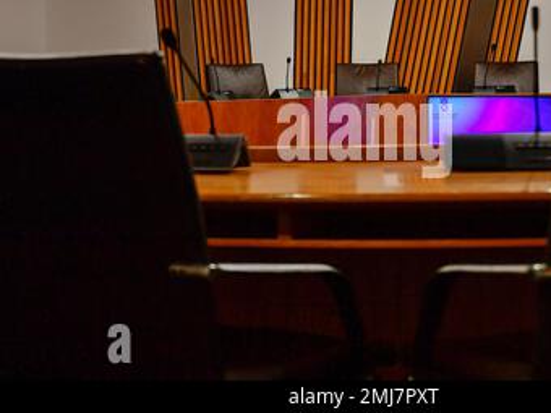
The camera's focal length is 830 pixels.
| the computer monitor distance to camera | 3.18m. |
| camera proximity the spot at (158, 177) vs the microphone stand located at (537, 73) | The spot at (158, 177). |
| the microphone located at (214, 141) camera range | 2.69m. |
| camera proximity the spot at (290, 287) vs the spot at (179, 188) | The spot at (179, 188). |
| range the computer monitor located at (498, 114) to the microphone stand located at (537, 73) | 0.61m. |
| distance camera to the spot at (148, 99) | 1.71m. |
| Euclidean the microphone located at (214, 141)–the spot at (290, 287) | 0.53m. |
